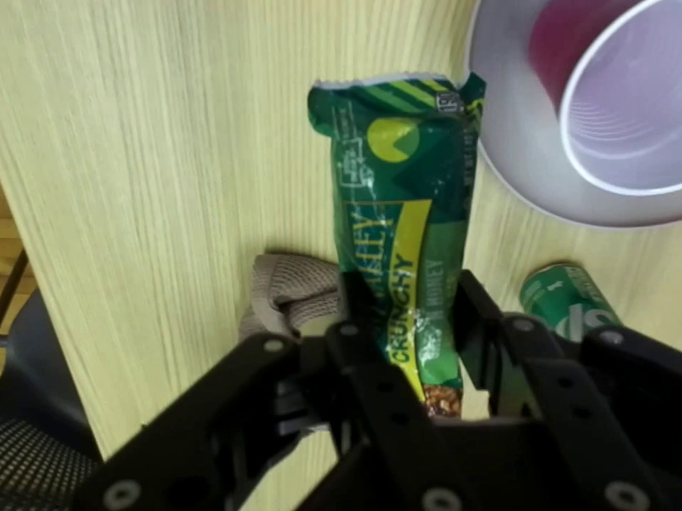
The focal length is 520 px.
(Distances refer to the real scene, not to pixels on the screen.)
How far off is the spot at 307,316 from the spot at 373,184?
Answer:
Approximately 10.9 in.
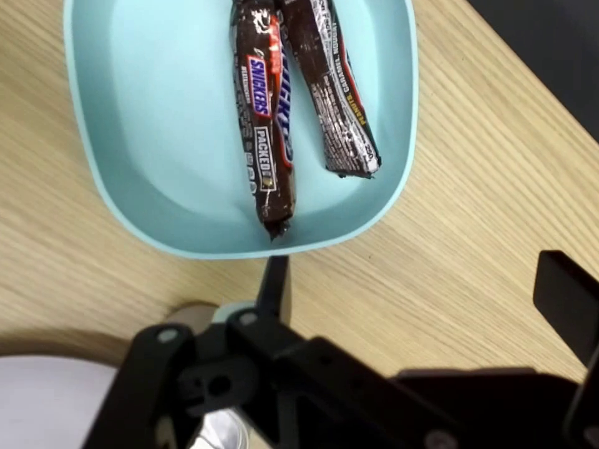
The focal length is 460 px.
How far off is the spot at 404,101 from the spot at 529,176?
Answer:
Approximately 5.0 in.
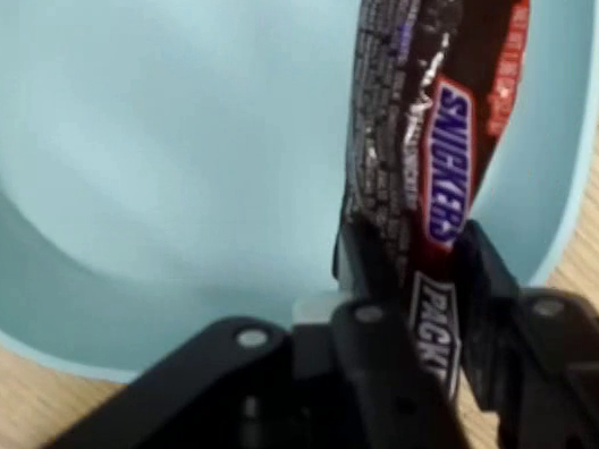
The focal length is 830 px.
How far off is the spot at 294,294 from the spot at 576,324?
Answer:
Approximately 5.4 in.
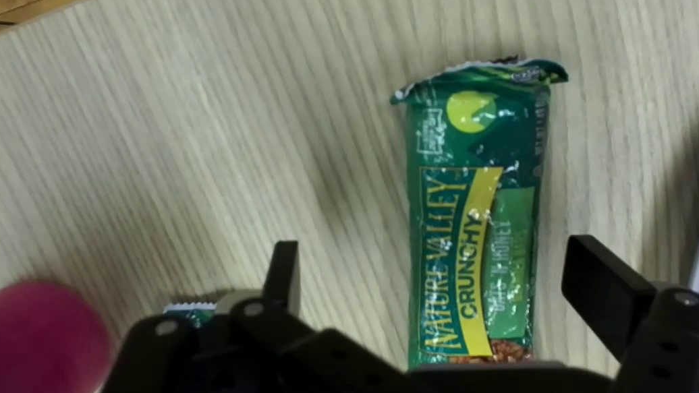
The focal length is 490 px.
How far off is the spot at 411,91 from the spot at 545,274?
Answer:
Approximately 3.5 in.
